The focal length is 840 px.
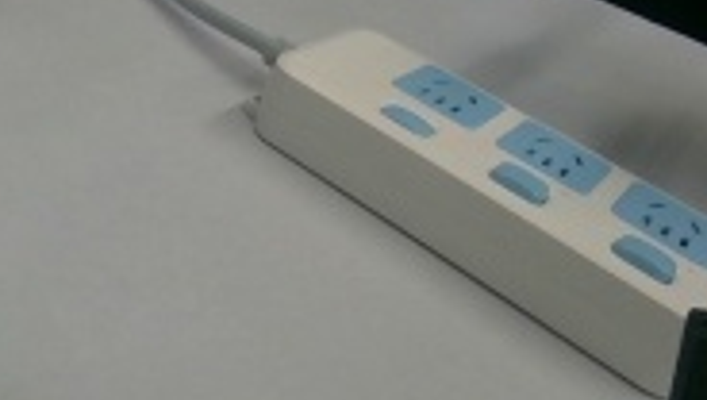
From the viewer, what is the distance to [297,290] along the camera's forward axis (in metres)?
0.248

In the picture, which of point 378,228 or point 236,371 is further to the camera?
point 378,228

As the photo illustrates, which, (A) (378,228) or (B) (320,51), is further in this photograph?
(B) (320,51)

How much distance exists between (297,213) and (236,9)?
152mm

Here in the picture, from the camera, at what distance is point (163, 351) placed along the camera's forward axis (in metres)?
0.209

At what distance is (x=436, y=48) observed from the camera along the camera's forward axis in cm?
43.4

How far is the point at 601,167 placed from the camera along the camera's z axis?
315 millimetres

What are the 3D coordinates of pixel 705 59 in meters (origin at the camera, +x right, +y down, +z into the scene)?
(0.198, -0.079, 0.546)

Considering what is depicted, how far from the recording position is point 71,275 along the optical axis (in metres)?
0.218

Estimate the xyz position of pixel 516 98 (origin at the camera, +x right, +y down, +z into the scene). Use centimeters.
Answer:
(7.2, -4.6, 41.6)

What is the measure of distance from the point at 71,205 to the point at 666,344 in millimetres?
177

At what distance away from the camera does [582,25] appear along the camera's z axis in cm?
53.1

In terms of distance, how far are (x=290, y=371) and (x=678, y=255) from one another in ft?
0.431

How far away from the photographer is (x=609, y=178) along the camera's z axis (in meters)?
0.309

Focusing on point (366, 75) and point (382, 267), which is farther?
point (366, 75)

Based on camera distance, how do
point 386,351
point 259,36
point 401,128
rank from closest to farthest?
point 386,351 → point 401,128 → point 259,36

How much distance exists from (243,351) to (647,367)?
0.399ft

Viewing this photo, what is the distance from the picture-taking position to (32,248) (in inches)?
8.67

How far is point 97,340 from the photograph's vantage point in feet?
0.664

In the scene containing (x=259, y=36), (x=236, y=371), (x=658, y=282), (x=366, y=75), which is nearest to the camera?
(x=236, y=371)

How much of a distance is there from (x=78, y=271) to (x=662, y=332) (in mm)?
167

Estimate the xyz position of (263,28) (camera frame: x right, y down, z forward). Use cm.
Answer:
(-4.2, -7.7, 38.6)

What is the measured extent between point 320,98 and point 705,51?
0.349 m
